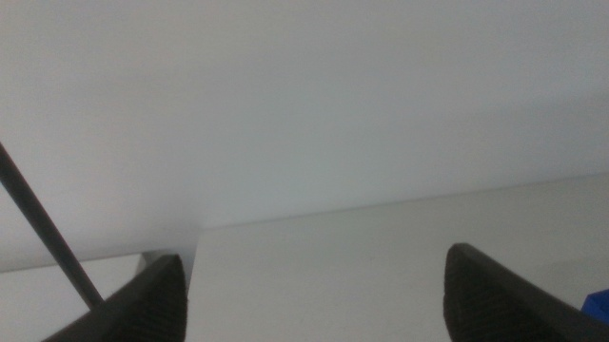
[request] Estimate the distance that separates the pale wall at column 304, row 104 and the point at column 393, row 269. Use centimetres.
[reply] 28.4
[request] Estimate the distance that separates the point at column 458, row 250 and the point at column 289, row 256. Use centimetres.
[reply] 61.9
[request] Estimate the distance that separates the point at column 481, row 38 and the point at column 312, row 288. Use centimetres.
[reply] 43.3
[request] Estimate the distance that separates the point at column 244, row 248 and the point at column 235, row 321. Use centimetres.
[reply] 14.5
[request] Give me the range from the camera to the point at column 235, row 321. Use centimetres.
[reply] 63.1
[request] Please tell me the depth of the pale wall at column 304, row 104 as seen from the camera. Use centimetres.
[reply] 64.4
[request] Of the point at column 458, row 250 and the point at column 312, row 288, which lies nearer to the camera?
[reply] point at column 458, row 250
